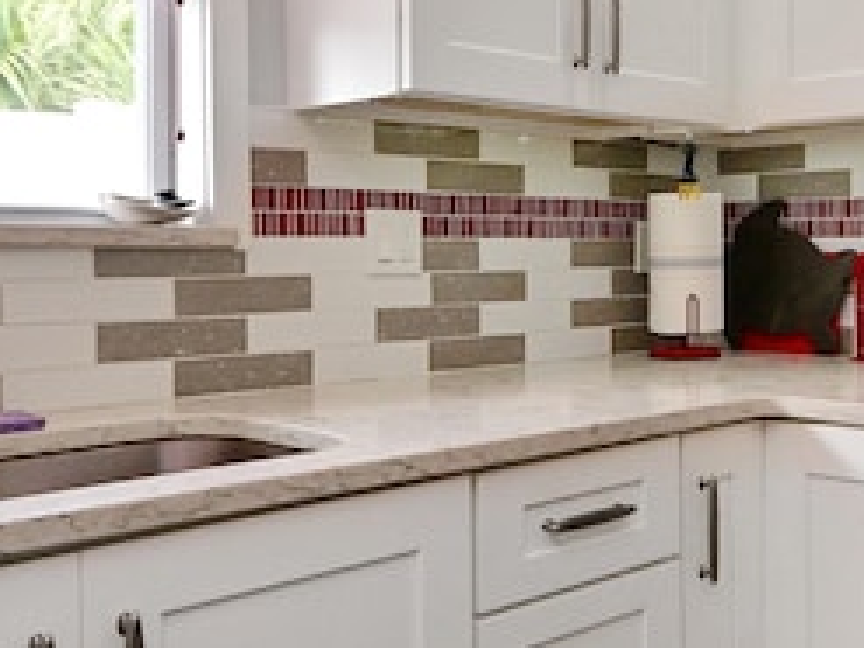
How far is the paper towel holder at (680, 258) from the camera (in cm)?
235.7
